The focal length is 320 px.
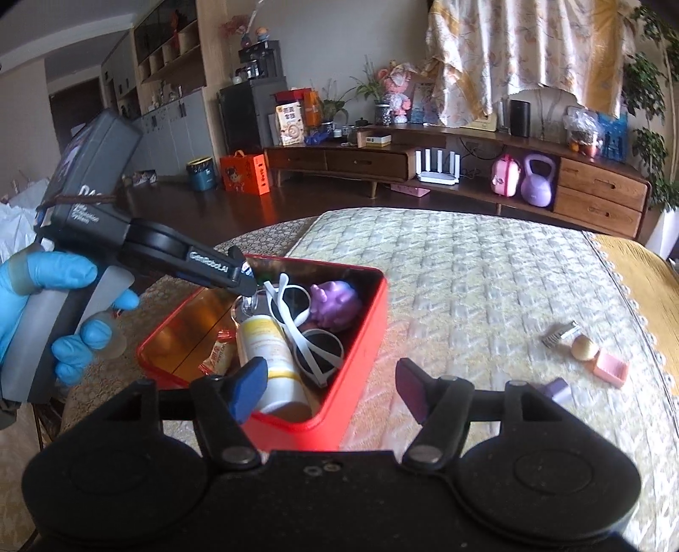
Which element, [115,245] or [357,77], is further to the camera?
[357,77]

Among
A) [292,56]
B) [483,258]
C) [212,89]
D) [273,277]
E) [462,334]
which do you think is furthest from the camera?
[212,89]

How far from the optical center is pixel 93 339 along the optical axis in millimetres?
157

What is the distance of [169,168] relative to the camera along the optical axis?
10.496 ft

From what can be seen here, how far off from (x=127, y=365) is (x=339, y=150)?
1843 millimetres

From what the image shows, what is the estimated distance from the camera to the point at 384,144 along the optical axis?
1.737 metres

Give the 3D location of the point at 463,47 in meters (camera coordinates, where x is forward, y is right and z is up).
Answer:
(1.238, 0.711, 1.332)

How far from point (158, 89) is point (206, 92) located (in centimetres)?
157.9

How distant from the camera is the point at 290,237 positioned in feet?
1.766

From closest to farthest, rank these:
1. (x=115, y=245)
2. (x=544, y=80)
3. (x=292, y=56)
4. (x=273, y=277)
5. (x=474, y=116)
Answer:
(x=115, y=245), (x=273, y=277), (x=544, y=80), (x=474, y=116), (x=292, y=56)

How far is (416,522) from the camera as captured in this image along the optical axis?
0.040 metres

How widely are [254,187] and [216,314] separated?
213.5 centimetres

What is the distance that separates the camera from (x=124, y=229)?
0.151 metres

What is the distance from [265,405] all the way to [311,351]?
0.238ft

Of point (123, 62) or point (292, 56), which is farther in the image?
point (123, 62)

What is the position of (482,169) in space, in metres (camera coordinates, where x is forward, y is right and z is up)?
(1.675, 0.905, 0.740)

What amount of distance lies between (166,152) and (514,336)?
3913 mm

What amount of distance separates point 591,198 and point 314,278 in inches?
60.61

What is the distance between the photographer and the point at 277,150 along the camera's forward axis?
2149mm

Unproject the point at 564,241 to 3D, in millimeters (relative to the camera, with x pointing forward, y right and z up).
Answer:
(438, 400, 85)

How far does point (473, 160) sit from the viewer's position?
1684 mm

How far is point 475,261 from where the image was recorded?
0.414 meters

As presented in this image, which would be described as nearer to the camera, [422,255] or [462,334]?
[462,334]
